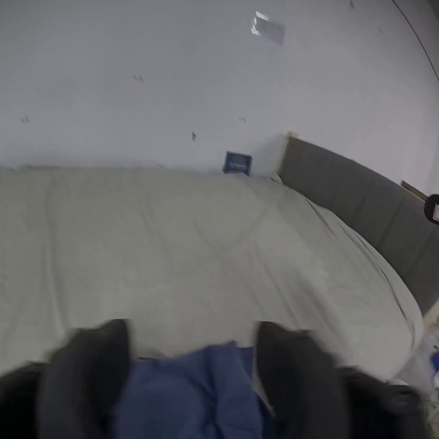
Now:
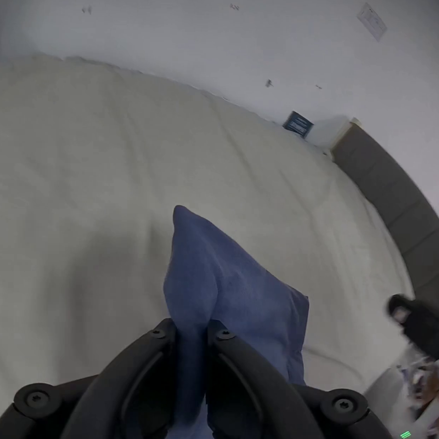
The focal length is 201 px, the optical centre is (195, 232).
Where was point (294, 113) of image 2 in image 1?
[228, 154]
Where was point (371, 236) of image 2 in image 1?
[329, 244]
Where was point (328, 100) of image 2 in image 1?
[256, 127]
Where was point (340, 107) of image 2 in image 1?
[271, 128]
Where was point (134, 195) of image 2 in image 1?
[43, 287]
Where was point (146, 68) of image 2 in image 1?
[84, 160]
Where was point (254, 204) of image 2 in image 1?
[148, 269]
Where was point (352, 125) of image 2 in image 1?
[289, 139]
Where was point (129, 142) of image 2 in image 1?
[47, 245]
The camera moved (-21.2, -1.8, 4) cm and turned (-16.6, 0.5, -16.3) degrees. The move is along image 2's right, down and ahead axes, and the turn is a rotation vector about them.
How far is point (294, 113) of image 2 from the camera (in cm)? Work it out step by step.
In image 1: (228, 154)
Lens distortion: too large to triangulate
Depth by eye ≈ 96.2 cm
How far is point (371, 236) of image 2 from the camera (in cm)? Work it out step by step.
In image 1: (329, 244)
Lens distortion: too large to triangulate
Depth by eye ≈ 57.1 cm
